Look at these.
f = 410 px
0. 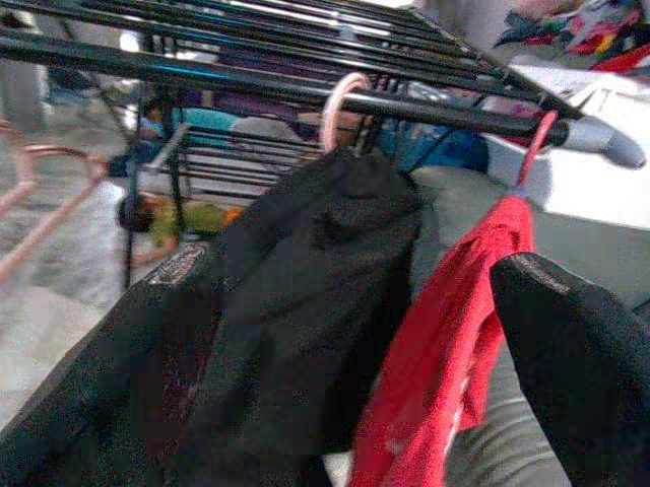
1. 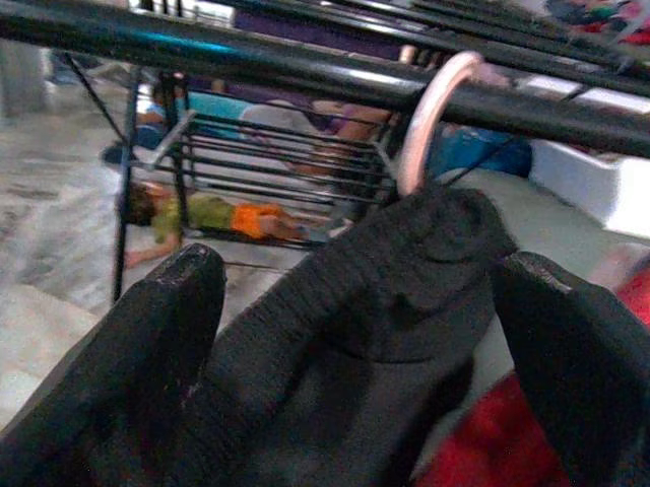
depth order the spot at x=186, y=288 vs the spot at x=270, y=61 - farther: the spot at x=270, y=61
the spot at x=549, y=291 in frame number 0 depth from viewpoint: 7.8 centimeters
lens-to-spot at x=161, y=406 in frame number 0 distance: 7.0 centimeters
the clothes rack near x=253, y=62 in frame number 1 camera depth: 15.3 centimeters
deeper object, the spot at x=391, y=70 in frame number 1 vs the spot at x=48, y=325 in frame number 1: the spot at x=48, y=325 in frame number 1
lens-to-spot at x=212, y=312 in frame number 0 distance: 9.4 centimeters
